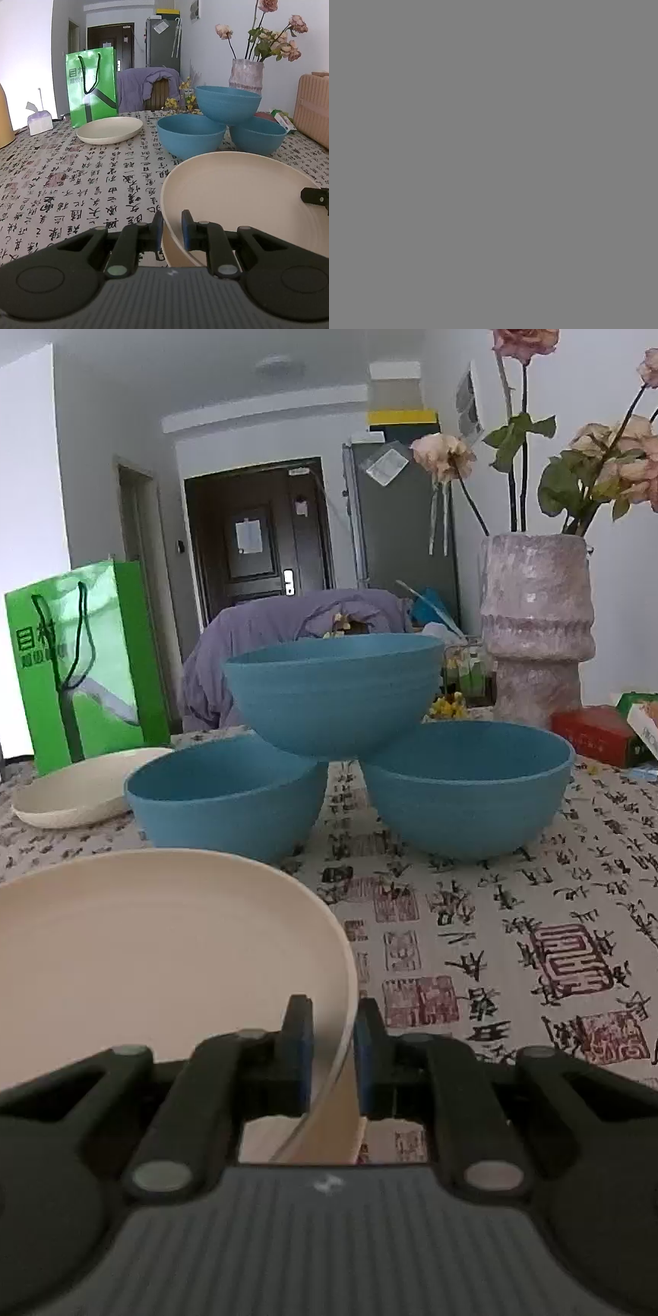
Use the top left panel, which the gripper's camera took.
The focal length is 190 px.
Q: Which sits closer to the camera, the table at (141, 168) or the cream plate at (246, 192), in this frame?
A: The cream plate.
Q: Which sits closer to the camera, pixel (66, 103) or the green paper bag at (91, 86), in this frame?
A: The green paper bag at (91, 86).
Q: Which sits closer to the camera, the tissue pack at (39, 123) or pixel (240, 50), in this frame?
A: The tissue pack at (39, 123).
